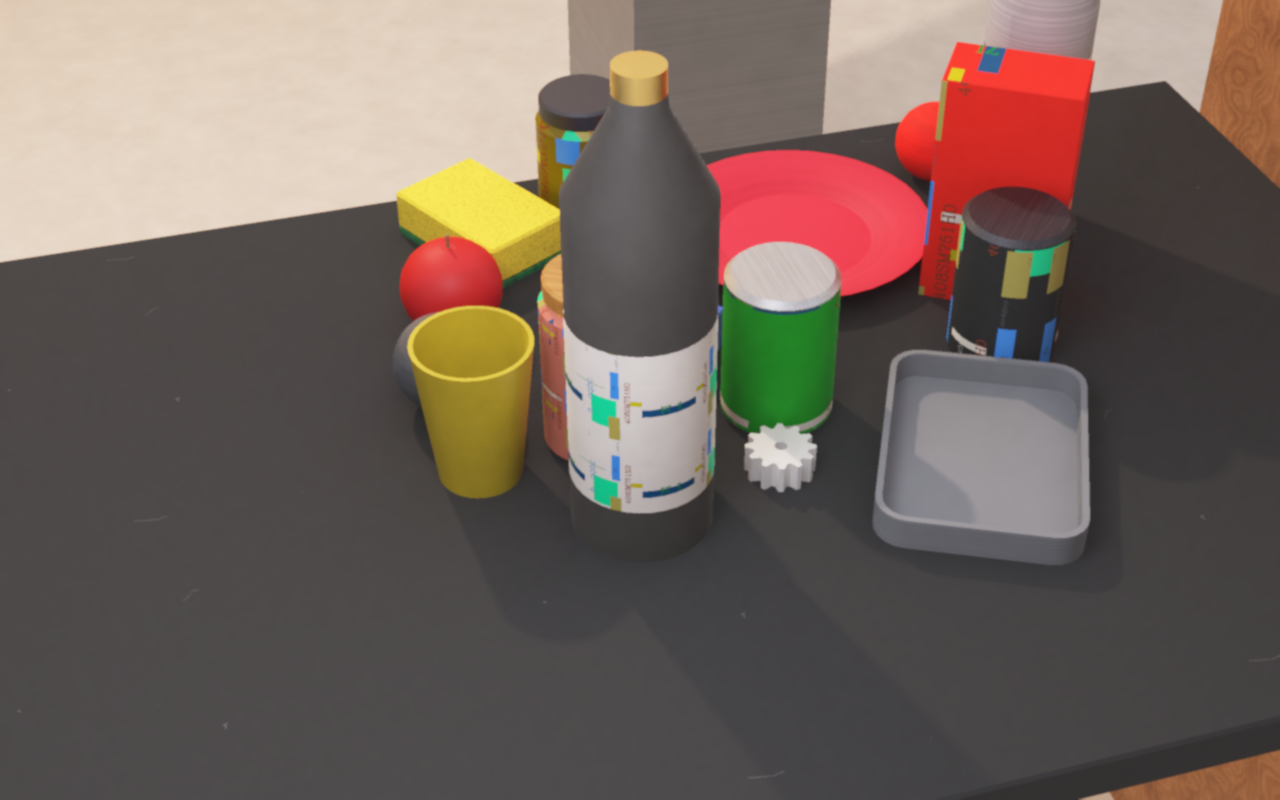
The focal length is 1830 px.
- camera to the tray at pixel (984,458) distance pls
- 1170 millimetres
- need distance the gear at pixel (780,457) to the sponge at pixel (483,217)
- 323 millimetres
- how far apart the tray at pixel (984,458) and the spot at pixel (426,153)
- 2096 millimetres
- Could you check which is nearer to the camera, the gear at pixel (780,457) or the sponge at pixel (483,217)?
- the gear
